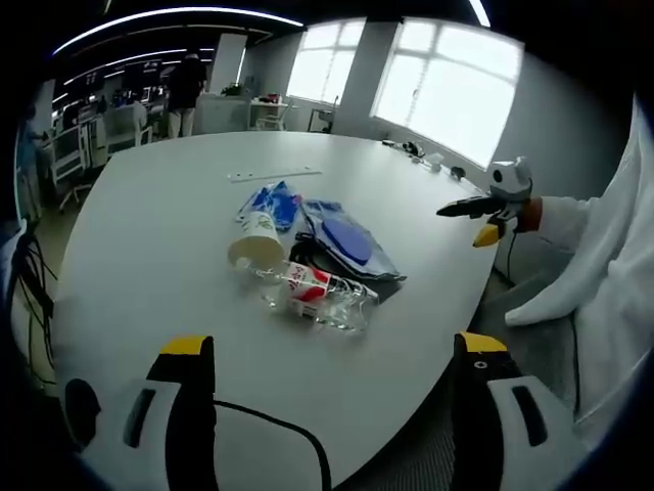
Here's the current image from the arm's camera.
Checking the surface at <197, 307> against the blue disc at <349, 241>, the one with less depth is the surface at <197, 307>.
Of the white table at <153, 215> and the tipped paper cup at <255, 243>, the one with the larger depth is the white table.
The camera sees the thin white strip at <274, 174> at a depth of 56.8 centimeters.
